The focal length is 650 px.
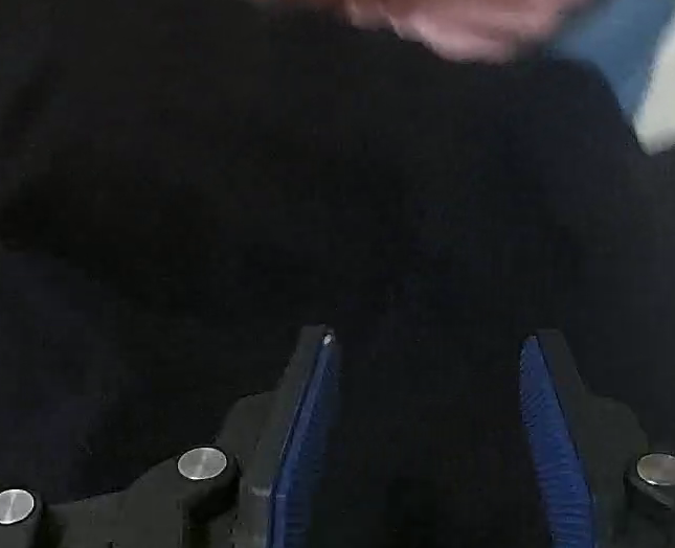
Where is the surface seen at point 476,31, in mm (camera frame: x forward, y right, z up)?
(267, 61, 107)

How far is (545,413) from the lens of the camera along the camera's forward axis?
0.320ft

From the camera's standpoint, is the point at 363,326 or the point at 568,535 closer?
the point at 568,535

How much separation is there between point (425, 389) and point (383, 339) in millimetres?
20

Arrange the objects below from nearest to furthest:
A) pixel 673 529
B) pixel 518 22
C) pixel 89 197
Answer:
1. pixel 673 529
2. pixel 89 197
3. pixel 518 22

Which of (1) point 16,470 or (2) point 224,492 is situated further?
(1) point 16,470

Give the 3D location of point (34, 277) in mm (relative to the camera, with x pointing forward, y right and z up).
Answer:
(206, -105, -4)

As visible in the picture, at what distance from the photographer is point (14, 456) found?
17.2 centimetres

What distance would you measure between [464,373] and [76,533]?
4.88 inches

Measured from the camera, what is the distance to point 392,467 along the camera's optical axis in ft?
0.551

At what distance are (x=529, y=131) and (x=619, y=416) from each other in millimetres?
134

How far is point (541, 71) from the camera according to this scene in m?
0.210

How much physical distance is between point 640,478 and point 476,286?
11.7cm

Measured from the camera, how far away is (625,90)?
0.247 m

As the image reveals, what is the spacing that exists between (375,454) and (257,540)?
101 mm

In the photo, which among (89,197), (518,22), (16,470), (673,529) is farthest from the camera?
(518,22)

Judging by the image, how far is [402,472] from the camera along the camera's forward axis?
0.548 feet

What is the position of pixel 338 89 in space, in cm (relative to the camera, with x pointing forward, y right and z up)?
(21.3, 0.0, 6.3)

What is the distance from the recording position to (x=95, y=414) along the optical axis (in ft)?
0.578

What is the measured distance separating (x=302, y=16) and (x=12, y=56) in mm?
111

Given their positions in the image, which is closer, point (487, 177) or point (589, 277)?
point (589, 277)

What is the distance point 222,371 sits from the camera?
0.187m

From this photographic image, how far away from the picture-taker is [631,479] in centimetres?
7.4
